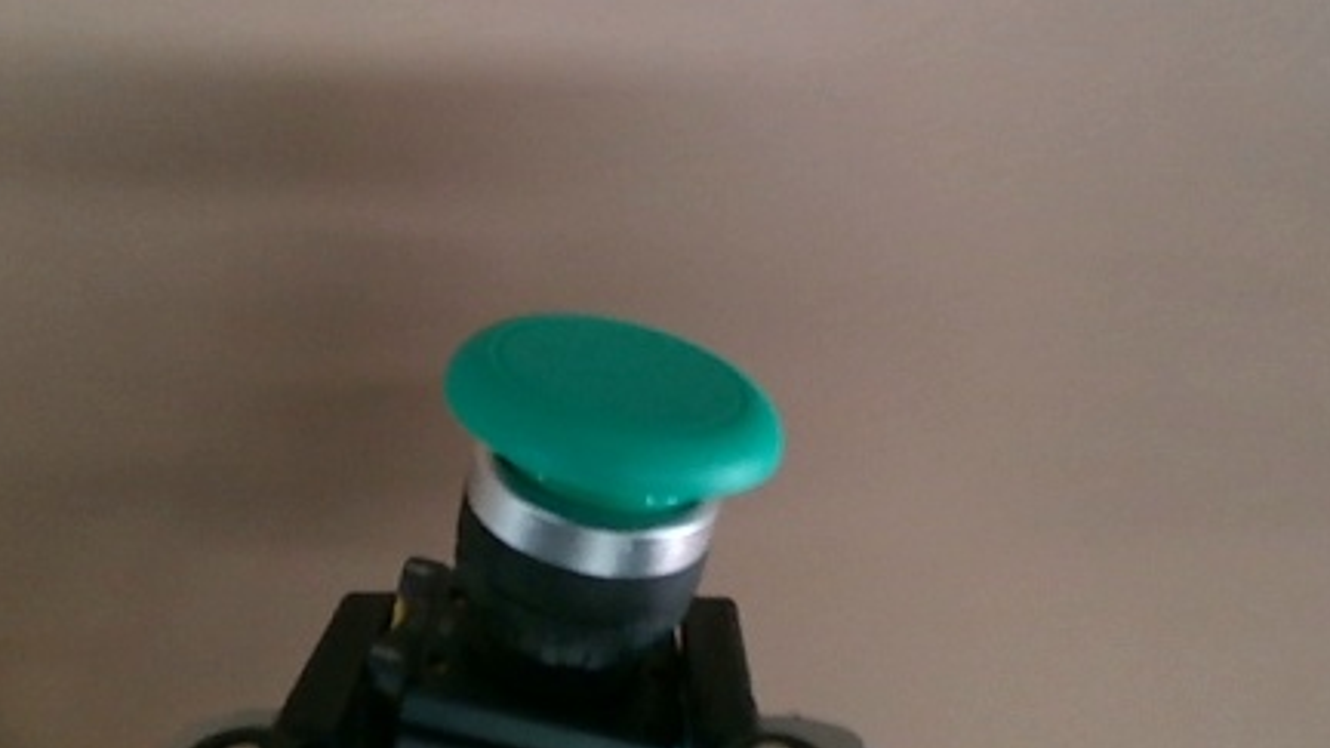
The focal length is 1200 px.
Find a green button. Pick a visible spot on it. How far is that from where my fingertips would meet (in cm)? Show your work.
Where the fingertips would meet: pixel (545, 669), depth ≈ 16.4 cm
Green button: pixel (632, 429), depth ≈ 13.1 cm
Forward = object depth - fingertip depth = 13.1 - 16.4 = -3.3 cm
Right of the fingertips ≈ 1.2 cm
Down from the fingertips ≈ -3.8 cm
Total distance = √(forward² + right² + down²) = √((-3.3)² + 1.2² + (-3.8)²) = 5.2 cm
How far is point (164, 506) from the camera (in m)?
0.314
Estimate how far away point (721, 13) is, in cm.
29.8
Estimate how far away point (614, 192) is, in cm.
30.5
